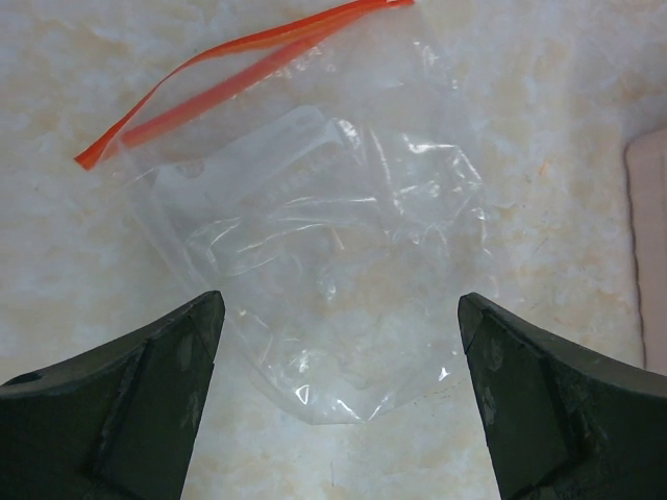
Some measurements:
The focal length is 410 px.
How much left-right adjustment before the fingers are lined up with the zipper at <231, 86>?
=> It comes to 7.7cm to the left.
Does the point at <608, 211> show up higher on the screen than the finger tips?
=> Yes.
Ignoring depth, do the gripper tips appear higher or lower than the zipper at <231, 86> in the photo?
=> The gripper tips are lower in the photo.
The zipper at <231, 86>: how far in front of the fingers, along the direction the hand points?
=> 18.7cm more.
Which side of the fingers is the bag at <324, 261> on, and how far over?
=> 1.3cm to the left, more or less.
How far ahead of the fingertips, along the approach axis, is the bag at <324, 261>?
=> Roughly 11.2cm ahead of the tips.
